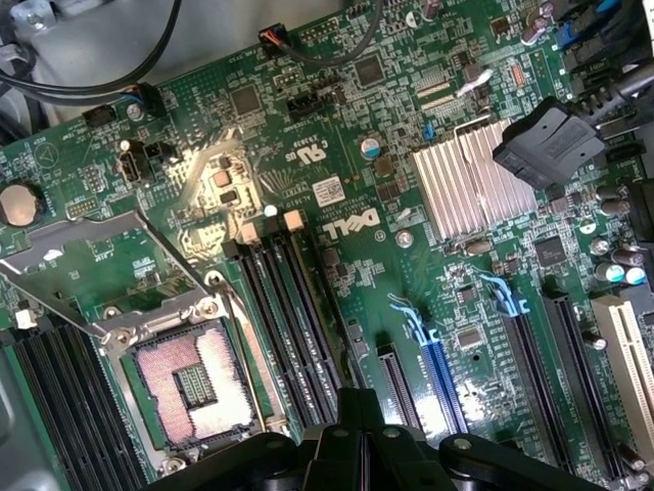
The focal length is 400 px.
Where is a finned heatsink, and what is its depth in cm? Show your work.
Pixel: (471, 193)
Edge pixels: (458, 134), (489, 227)
Size in the image = √((489 − 458)² + (227 − 134)²) = 98 px
Physical size ≈ 4.3 cm
Depth = focal length × physical size ÷ size in the image = 400 × 4.3 ÷ 98 = 17.6 cm
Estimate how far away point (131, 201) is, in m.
0.197
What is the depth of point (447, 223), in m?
0.179
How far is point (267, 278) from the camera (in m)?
0.192
